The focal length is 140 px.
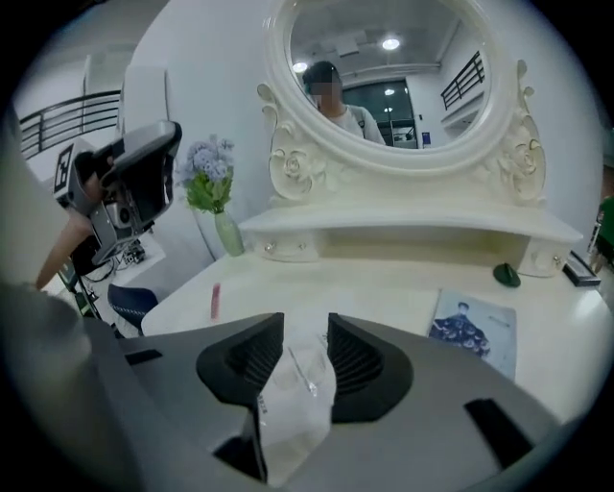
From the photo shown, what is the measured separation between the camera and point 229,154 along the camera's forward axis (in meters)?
0.28

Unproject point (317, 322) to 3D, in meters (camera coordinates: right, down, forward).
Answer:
(0.010, 0.097, 0.167)

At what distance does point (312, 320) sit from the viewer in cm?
17.0

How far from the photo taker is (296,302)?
0.666 feet

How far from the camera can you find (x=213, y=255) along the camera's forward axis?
0.84m

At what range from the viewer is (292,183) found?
33.3 cm

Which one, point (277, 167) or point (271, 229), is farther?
point (277, 167)

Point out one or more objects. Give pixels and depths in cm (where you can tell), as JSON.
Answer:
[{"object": "pink stick", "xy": [214, 299], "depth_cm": 23.2}, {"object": "blue booklet", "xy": [475, 328]}]

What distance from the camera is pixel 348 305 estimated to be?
18.1 centimetres

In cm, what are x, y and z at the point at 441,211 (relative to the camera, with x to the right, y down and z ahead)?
(20.8, -5.0, 17.7)

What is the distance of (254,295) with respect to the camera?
0.23 metres

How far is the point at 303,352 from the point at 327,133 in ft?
1.15

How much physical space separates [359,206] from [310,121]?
20.0 cm

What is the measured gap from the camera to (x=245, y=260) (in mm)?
349

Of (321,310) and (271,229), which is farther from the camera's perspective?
(271,229)

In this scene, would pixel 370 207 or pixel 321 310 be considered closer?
pixel 321 310

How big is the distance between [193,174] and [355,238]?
15.00 inches

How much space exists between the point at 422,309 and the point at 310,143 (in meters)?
0.35
